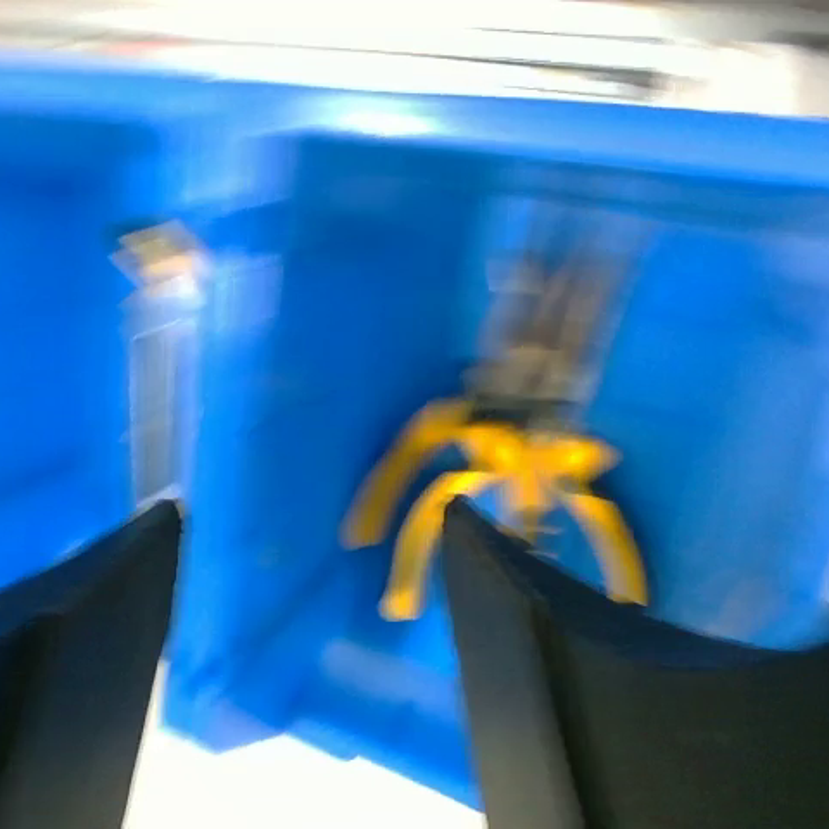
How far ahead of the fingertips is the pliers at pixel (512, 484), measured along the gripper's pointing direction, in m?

0.071 meters

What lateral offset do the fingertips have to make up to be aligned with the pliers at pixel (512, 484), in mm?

76 millimeters right

